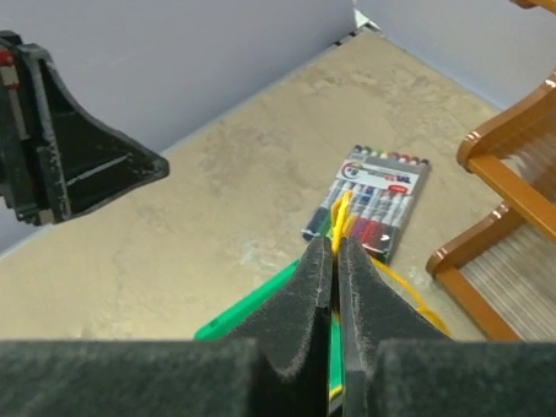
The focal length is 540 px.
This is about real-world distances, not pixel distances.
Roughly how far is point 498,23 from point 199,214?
0.41 m

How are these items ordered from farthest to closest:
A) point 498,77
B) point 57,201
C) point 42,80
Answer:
point 498,77
point 57,201
point 42,80

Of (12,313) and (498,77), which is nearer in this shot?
(498,77)

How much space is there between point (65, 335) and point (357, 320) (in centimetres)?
59.3

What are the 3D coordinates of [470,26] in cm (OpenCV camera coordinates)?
(22.6, -21.4, 59.5)

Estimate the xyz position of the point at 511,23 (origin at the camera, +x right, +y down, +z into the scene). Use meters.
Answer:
(0.248, -0.196, 0.534)

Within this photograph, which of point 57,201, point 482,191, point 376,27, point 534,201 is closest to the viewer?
point 57,201

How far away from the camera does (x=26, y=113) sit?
29.8 cm

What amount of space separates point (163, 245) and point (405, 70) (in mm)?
393

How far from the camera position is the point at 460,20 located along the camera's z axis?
605 mm

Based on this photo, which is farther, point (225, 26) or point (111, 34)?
point (225, 26)

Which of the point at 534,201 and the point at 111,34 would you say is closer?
the point at 534,201

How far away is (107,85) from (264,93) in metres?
0.21

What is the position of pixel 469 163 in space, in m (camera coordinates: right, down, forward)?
(0.149, -0.035, 0.399)

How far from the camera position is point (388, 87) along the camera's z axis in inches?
27.75

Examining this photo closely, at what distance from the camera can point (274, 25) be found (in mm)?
769

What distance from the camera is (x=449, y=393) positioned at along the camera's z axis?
0.03 m

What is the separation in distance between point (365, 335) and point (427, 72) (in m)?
0.68

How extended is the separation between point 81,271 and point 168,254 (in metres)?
0.11

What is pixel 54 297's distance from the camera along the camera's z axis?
0.65 metres

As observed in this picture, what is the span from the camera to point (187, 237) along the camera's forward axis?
0.65 m

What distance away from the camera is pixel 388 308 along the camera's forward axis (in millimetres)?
92

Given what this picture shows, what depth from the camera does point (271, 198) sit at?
0.65 metres
